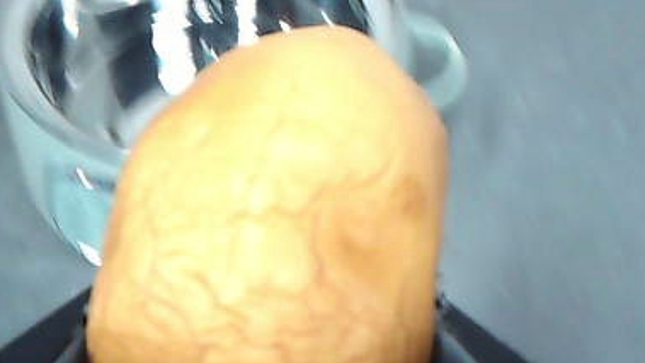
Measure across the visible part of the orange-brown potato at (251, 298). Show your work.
True size ≈ 4.5 cm
Edge pixels: (96, 284), (432, 315)
Size in pixels = sqrt((432 - 96)^2 + (315 - 284)^2) = 337 px
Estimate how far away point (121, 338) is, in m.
0.10
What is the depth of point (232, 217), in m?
0.09
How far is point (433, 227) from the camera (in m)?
0.11
